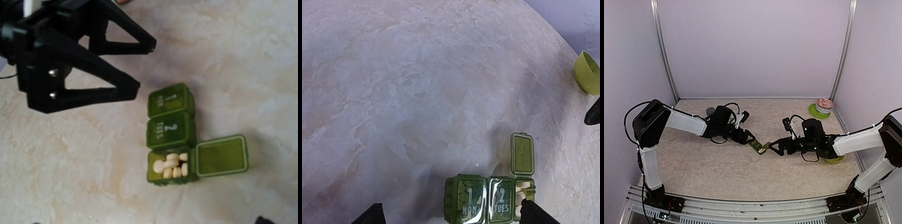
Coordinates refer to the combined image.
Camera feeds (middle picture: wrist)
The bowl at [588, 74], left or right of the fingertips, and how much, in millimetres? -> right by 287 mm
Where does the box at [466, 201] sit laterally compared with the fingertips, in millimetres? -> right by 10 mm
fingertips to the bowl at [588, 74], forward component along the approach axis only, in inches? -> 9.5 in
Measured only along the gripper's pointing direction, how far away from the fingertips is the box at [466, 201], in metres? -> 0.023 m
